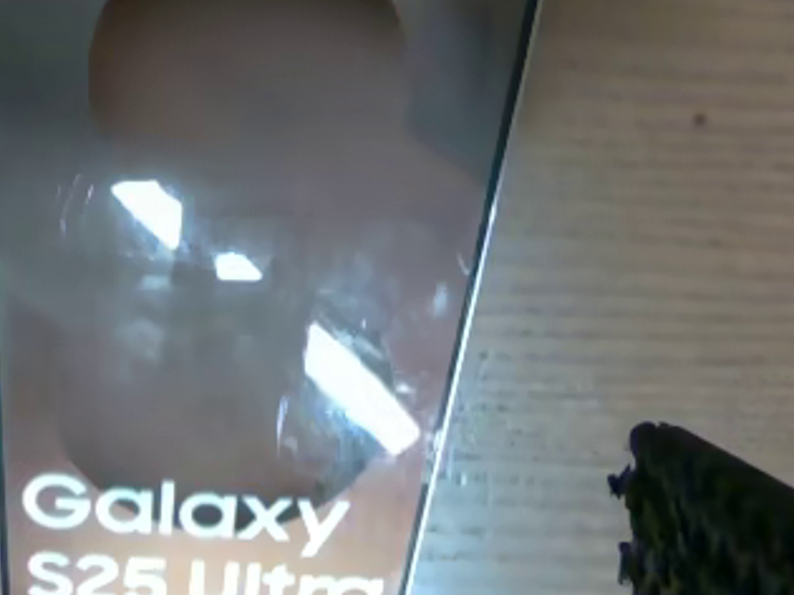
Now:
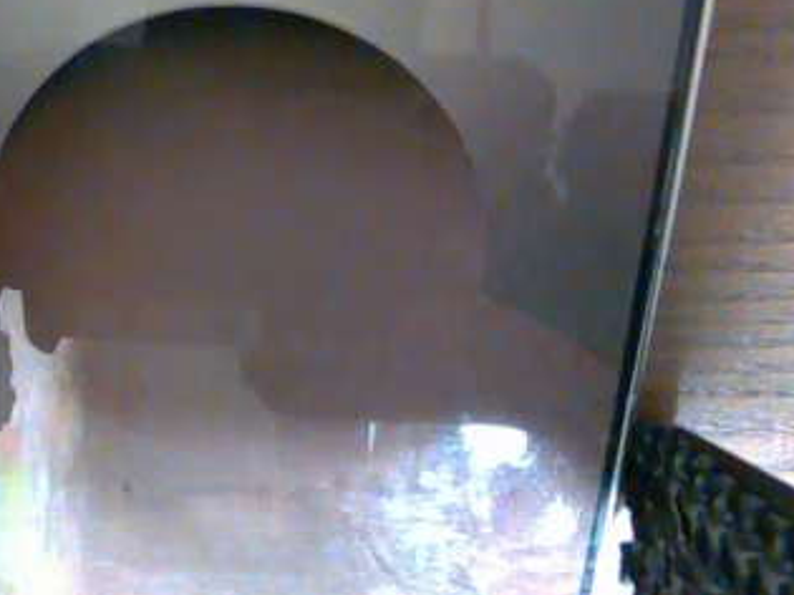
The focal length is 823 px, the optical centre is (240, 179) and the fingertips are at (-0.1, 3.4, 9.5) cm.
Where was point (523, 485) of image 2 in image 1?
[418, 274]
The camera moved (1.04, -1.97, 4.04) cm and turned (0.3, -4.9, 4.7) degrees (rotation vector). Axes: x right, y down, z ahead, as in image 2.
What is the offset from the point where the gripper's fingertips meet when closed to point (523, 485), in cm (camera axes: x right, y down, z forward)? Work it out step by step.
In image 1: (418, 274)
Lens distortion: small
Corrected for the turn = (418, 274) rotated by (-0.3, 4.9, -4.7) degrees = (501, 262)
Parallax in y = 262 - 485 = -223 px
Pixels from centre = 262 - 179 = 83 px
Depth = (focal length · move down - pixels from centre · move ahead) / parallax = (823 · (-1.97) - 83 · 4.04) / (-223) = (-1621.31 - 335.32) / (-223) = -1956.63 / (-223) = 8.8 cm
Right of the camera = (x - centre x) · depth / focal length = (523 - 240) · 8.8 / 823 = 3.0 cm
Down from the camera = (y - centre y) · depth / focal length = (485 - 179) · 8.8 / 823 = 3.3 cm
Offset = (right, down, depth) - fingertips = (3.0, 3.3, 8.8) - (-0.1, 3.4, 9.5) = (3.1, -0.1, -0.7) cm
Between the fingers? maybe
